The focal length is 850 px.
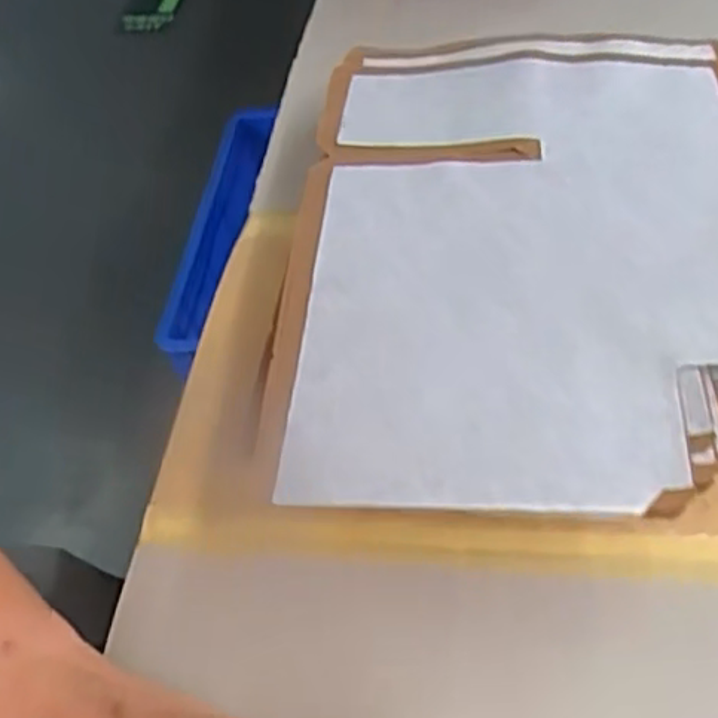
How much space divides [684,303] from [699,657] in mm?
117

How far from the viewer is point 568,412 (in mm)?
275

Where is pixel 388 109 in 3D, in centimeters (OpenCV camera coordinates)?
(1.5, -12.3, 41.4)

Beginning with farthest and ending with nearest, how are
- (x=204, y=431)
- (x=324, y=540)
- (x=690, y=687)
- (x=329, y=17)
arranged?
(x=329, y=17)
(x=204, y=431)
(x=324, y=540)
(x=690, y=687)

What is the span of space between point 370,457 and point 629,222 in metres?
0.14

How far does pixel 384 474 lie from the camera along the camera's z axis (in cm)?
27.4

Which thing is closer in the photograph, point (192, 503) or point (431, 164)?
point (192, 503)

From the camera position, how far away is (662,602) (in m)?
0.28

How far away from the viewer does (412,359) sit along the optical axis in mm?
304

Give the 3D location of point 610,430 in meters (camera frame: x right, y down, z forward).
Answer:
(0.080, 0.023, 0.268)

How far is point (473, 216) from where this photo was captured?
339mm

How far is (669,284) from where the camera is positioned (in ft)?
0.99

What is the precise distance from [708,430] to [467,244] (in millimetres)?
116

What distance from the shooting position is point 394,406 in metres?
0.29

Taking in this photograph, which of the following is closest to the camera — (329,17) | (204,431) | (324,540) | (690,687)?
(690,687)

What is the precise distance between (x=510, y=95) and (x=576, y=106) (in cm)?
3.2

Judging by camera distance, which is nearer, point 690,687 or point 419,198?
point 690,687

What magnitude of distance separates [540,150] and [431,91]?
0.255 feet

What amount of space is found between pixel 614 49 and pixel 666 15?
7.57 inches

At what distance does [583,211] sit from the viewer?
325mm

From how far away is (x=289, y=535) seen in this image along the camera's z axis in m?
0.31

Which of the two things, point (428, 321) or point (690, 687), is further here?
point (428, 321)

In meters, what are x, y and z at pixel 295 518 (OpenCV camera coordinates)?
(-0.023, 0.057, 0.312)
